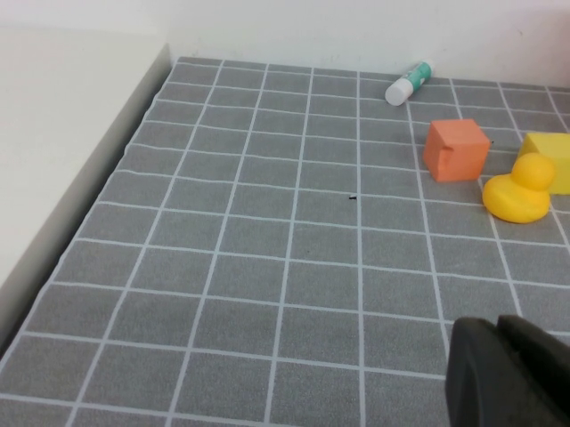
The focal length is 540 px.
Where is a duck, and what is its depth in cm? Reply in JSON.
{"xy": [515, 196], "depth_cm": 39.5}
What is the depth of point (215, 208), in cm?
41.0
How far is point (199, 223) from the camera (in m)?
0.396
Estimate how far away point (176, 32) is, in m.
0.594
